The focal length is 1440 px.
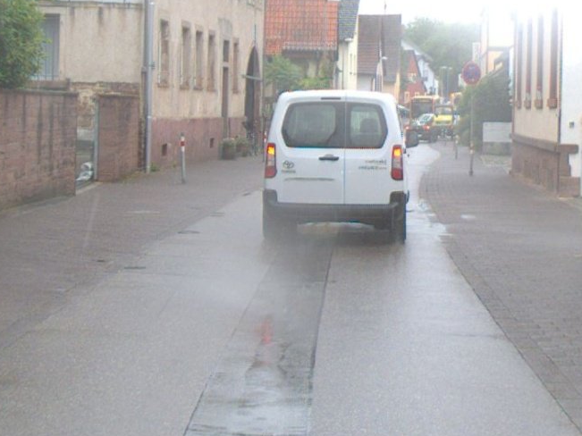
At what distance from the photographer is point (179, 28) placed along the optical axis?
37.4m

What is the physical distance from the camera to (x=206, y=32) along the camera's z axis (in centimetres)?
4137

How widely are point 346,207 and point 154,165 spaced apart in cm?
1774

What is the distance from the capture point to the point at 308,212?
17.1 m

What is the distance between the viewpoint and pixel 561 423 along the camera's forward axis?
7.32m

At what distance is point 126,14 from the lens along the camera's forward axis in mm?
33435

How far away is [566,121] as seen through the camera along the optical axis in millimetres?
27198

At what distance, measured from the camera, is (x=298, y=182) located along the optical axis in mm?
17145

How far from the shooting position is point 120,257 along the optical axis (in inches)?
586

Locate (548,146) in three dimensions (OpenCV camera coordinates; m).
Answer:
(5.32, -1.42, 29.59)

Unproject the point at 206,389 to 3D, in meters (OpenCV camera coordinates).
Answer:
(-0.48, 0.93, 8.30)

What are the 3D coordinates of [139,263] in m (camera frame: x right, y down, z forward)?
(-1.52, 0.42, 14.62)

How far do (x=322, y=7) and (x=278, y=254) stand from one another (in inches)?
1951

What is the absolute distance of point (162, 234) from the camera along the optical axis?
17.8m
